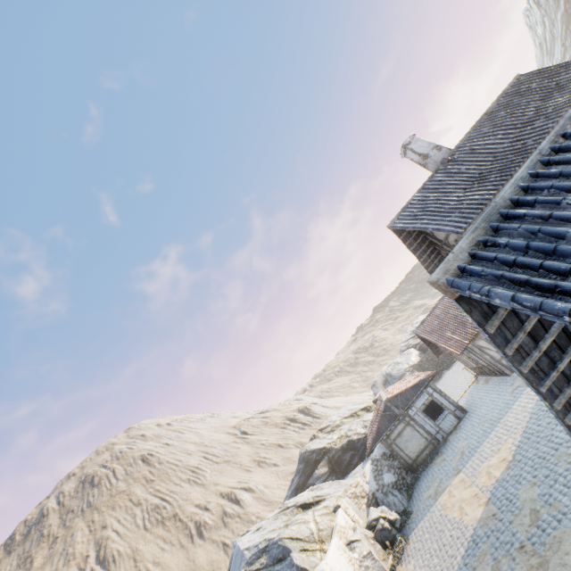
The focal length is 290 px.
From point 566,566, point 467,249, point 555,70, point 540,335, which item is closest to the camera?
point 467,249

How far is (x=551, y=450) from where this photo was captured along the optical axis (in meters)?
10.6

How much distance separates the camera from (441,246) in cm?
1416

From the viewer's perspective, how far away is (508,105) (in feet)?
44.0

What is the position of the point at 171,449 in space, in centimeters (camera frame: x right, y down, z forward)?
(-2630, 3785, 6600)

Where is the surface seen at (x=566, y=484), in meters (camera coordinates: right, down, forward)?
(8.81, 6.26, 8.96)

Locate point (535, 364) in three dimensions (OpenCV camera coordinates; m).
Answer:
(3.10, 0.98, 3.54)

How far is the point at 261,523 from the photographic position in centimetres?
2216

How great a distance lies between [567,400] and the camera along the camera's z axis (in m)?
3.77

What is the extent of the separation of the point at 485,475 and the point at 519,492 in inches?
112

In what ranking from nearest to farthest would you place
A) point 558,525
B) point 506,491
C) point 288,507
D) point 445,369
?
point 558,525, point 506,491, point 288,507, point 445,369

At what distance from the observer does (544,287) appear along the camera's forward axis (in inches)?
91.2

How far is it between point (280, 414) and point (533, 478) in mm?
65232

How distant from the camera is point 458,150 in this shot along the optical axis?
546 inches

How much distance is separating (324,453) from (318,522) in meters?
16.2

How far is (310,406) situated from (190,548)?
110ft

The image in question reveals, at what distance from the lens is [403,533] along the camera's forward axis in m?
15.7

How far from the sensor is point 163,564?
3881 cm

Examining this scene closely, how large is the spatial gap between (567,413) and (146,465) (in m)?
76.6

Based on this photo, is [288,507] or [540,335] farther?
[288,507]

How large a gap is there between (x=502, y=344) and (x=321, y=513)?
19.7 metres

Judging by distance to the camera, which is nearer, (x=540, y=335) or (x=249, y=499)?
(x=540, y=335)

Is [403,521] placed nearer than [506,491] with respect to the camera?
No
